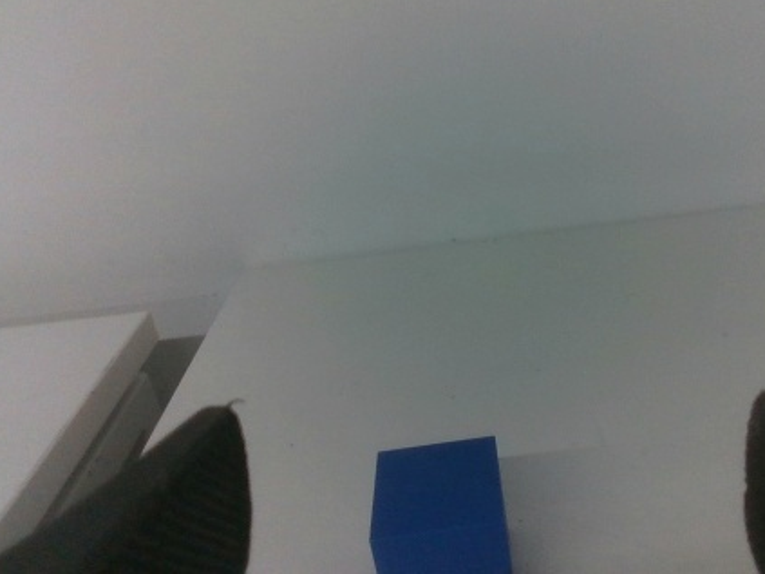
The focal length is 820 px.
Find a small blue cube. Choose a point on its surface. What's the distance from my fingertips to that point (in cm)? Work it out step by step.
Where the fingertips would meet: pixel (504, 449), depth: about 11.9 cm
Small blue cube: pixel (440, 513), depth: about 30.8 cm
Forward = object depth - fingertip depth = 30.8 - 11.9 = 18.9 cm
Right of the fingertips: about -1.8 cm
Down from the fingertips: about 7.0 cm
Distance = sqrt(forward^2 + right^2 + down^2) = sqrt(18.9^2 + (-1.8)^2 + 7.0^2) = 20.2 cm
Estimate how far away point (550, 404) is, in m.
0.446
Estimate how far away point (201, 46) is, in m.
0.578
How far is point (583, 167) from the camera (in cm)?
62.2
